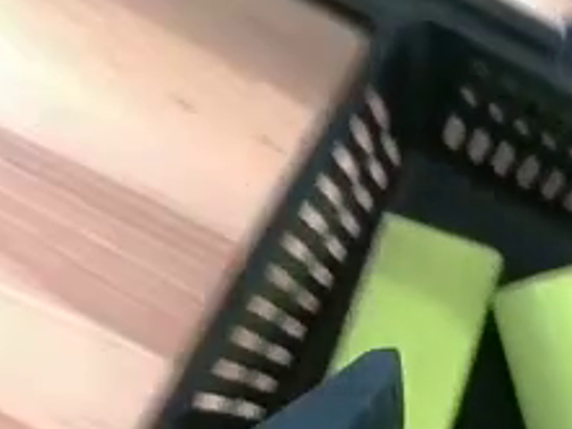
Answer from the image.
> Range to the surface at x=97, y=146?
23.0 centimetres
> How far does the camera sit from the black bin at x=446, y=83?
18.2 centimetres
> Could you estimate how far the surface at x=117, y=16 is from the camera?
23.7 centimetres
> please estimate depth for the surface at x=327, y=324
21.2 centimetres
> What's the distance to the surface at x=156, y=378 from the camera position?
21.7 centimetres
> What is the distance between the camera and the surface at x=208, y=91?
23.1 centimetres
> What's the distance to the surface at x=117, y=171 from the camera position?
22.8 centimetres
